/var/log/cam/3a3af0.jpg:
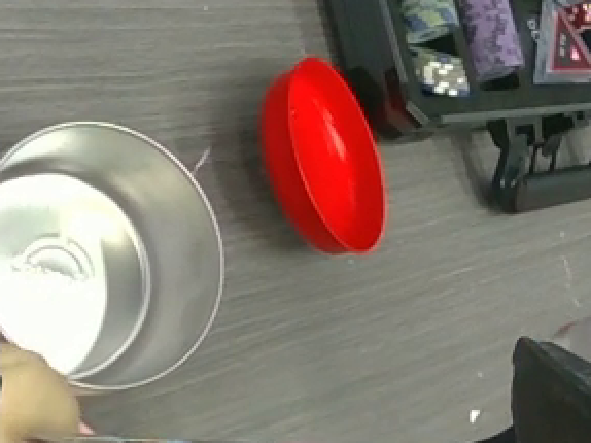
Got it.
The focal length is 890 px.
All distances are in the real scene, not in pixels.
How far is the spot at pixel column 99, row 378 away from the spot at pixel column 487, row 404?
approx. 27.6 centimeters

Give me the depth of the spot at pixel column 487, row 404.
approx. 57.7 centimeters

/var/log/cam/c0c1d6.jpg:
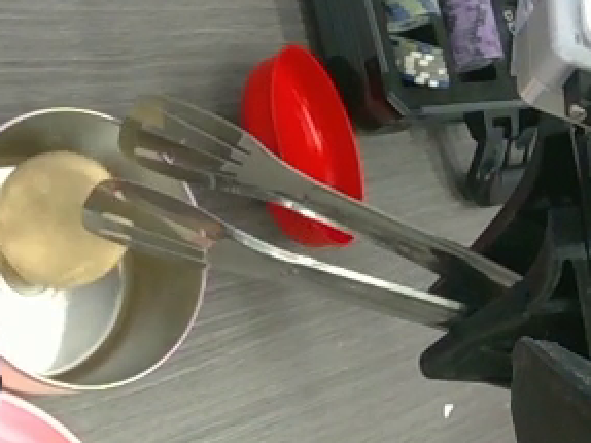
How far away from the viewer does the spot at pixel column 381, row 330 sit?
approx. 54.2 centimeters

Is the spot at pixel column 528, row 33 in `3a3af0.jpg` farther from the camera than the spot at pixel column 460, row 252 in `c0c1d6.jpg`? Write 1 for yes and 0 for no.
1

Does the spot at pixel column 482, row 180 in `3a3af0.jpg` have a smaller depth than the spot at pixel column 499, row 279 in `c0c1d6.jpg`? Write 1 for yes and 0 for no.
0

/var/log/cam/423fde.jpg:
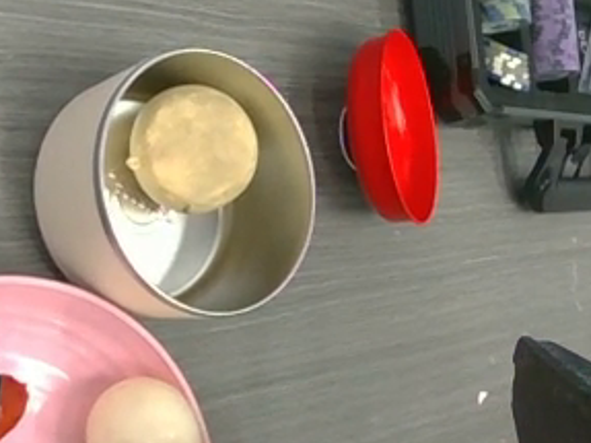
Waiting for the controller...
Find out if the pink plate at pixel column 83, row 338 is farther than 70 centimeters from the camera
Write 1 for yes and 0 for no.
0

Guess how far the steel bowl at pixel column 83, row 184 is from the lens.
approx. 35.0 centimeters

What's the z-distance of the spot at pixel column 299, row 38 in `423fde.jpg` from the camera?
approx. 51.7 centimeters

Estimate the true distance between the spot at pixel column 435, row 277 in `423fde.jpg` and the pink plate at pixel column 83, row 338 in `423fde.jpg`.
approx. 26.7 centimeters

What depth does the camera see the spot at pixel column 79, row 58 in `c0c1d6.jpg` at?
approx. 44.5 centimeters

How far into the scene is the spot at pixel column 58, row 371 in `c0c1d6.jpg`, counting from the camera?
approx. 39.5 centimeters

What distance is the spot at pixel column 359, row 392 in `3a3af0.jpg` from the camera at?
approx. 51.6 centimeters

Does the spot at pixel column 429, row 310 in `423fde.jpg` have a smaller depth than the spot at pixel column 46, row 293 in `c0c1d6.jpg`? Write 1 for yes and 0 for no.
0

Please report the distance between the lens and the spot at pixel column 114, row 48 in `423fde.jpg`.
approx. 42.9 centimeters

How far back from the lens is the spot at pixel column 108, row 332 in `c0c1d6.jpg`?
approx. 41.7 centimeters

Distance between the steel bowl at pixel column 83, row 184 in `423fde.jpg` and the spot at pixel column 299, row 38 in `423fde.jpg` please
approx. 20.8 centimeters

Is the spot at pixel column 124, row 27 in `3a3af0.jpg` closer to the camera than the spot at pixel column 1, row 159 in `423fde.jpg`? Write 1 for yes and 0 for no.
0

